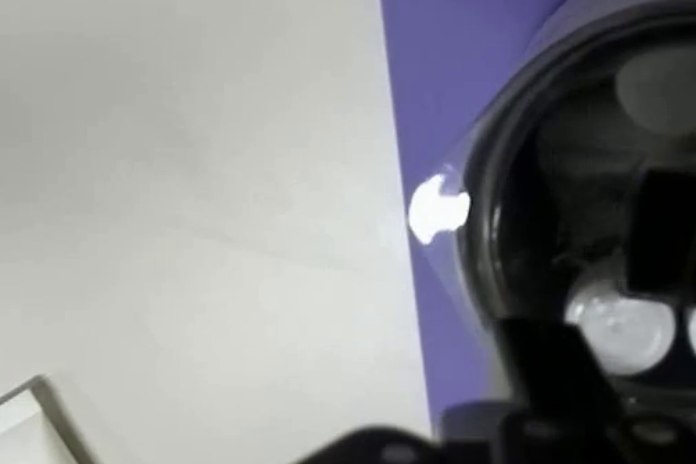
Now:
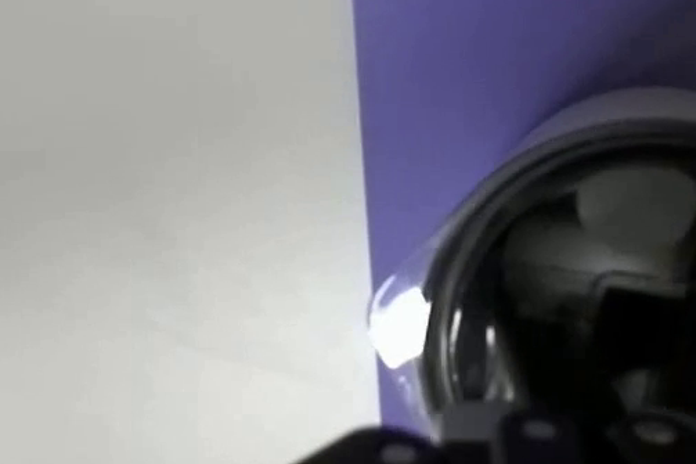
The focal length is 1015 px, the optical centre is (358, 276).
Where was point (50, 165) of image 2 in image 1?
[69, 68]
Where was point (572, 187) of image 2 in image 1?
[609, 71]
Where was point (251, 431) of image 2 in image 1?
[289, 323]
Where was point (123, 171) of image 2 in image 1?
[144, 70]
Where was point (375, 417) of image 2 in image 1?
[411, 307]
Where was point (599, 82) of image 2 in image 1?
out of view
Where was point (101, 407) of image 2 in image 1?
[139, 307]
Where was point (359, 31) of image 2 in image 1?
out of view
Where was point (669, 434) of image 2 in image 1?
on the gripper
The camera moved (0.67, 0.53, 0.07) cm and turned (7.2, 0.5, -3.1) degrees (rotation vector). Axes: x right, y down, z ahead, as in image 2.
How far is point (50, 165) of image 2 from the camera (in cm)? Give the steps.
In image 1: (69, 68)
Lens distortion: small
Corrected for the turn = (69, 68) rotated by (-7.2, -0.5, 3.1) degrees = (73, 183)
Shift in x = 73 − 50 = 23 px
Pixels from centre = 73 − 358 = -285 px
Depth = (focal length × move right − pixels from centre × move ahead) ÷ shift = (1015 × 0.67 − (-285) × 0.07) ÷ 23 = (680.05 − (-19.95)) ÷ 23 = 700 ÷ 23 = 30.4 cm
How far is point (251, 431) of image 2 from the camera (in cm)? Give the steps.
In image 1: (289, 323)
Lens distortion: small
Corrected for the turn = (289, 323) rotated by (-7.2, -0.5, 3.1) degrees = (273, 448)
Shift in x = 273 − 251 = 22 px
Pixels from centre = 273 − 358 = -85 px
Depth = (focal length × move right − pixels from centre × move ahead) ÷ shift = (1015 × 0.67 − (-85) × 0.07) ÷ 22 = (680.05 − (-5.95)) ÷ 22 = 686 ÷ 22 = 31.2 cm
